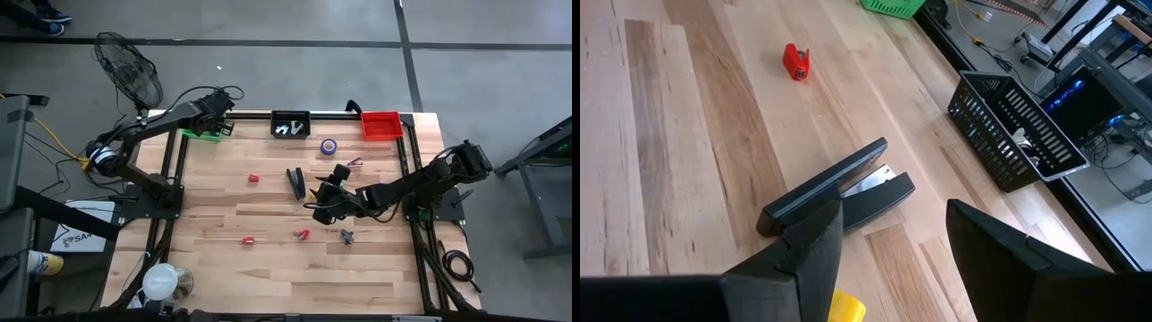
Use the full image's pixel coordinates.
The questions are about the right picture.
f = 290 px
From the spot at column 591, row 124 to the black stapler at pixel column 834, row 187 it is 6.6 inches.
From the spot at column 629, row 134 to the spot at column 710, row 152 it is 2.0 inches.
From the spot at column 919, row 45 to the spot at column 890, row 105 it is 7.2 inches.
From the spot at column 1134, row 128 to the spot at column 632, row 59 it is 131.0 inches.
Measured from the camera, the spot at column 710, row 152 is 8.4 inches away.
